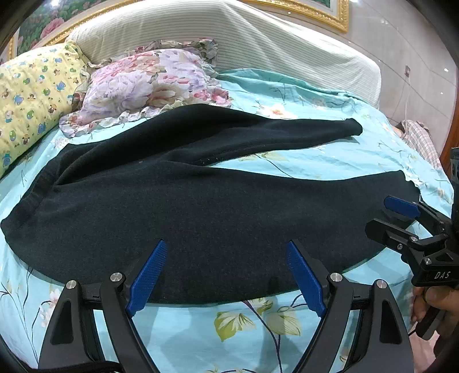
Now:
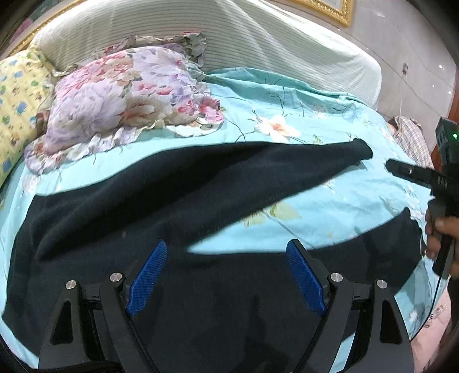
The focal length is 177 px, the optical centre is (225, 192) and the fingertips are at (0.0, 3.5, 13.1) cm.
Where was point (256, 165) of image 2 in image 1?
[253, 129]
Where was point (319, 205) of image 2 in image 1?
[307, 157]
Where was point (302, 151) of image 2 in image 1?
[295, 123]
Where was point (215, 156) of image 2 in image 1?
[219, 115]
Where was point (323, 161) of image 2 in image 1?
[313, 130]
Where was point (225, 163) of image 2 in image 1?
[227, 125]
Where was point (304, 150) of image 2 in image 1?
[297, 123]
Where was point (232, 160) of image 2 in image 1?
[233, 125]
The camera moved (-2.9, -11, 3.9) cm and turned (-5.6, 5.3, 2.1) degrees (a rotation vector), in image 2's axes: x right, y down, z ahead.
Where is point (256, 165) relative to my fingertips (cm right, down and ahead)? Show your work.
In image 1: (253, 129)
Lens distortion: too large to triangulate
Depth ≈ 26.6 cm
Right of the camera = (x − centre x) × depth ÷ focal length = (256 − 225) × 26.6 ÷ 177 = 4.7 cm
Down from the camera = (y − centre y) × depth ÷ focal length = (165 − 192) × 26.6 ÷ 177 = -4.1 cm
Offset = (right, down, depth) − fingertips = (4.7, -4.1, 26.6) − (0.0, 3.5, 13.1) = (4.7, -7.6, 13.5) cm
Would the fingertips close on that exact spot? no
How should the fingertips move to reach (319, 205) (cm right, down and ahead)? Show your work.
In image 1: (307, 157)
Lens distortion: too large to triangulate
Depth ≈ 23.8 cm
Right of the camera ≈ 14.0 cm
Down from the camera ≈ 1.9 cm
Offset = (right, down, depth) − fingertips = (14.0, 1.9, 23.8) − (0.0, 3.5, 13.1) = (14.0, -1.6, 10.7) cm
Would the fingertips close on that exact spot? no
